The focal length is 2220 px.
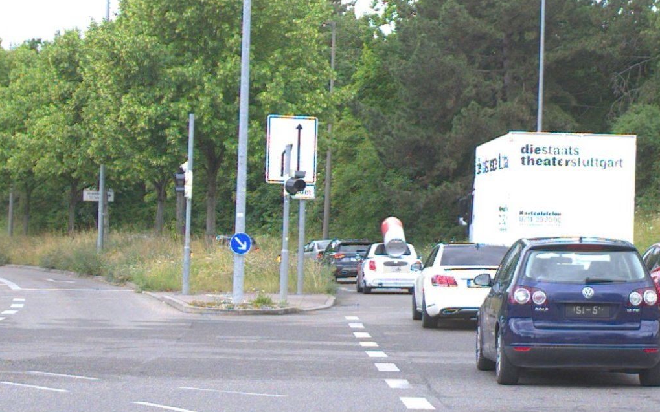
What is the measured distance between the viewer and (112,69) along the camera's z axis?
69860mm

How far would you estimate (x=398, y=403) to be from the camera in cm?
2017

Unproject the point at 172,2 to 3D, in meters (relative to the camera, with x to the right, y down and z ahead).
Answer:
(-4.48, -5.74, 63.25)

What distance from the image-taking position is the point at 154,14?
70.4m

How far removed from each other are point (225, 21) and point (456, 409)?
4403 centimetres

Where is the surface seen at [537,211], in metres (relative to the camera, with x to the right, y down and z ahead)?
(4.14, 0.10, 44.21)

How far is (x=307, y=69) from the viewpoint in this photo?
62371 millimetres

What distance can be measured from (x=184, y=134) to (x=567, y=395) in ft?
133

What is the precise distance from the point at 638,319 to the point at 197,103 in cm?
3993

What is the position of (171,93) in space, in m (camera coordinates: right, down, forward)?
(-4.37, -3.09, 61.54)

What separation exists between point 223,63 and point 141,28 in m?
3.32

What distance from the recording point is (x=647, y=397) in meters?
21.7

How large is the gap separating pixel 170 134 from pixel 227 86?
208 cm

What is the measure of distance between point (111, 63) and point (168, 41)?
9016 millimetres

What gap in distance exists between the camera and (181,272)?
54645 millimetres

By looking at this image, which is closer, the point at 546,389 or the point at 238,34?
the point at 546,389

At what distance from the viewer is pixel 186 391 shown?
2136cm

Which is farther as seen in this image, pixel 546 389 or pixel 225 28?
pixel 225 28

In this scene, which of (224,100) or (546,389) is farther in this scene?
(224,100)

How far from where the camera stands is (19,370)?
24.5 m

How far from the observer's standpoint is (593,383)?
77.7 ft
